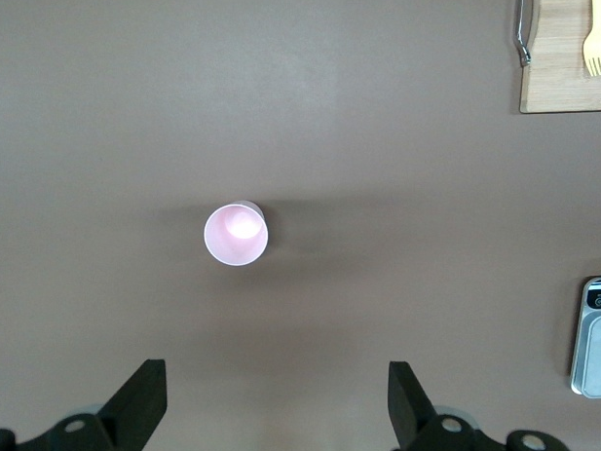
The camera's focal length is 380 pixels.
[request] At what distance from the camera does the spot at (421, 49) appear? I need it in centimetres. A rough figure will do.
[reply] About 49 cm
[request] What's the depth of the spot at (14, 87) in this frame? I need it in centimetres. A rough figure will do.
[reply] About 48 cm
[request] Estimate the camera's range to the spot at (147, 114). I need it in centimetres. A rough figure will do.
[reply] About 49 cm
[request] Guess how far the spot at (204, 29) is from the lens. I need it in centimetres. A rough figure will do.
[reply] About 47 cm
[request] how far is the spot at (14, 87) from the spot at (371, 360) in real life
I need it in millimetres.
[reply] About 626 mm
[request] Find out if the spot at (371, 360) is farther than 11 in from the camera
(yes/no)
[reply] Yes
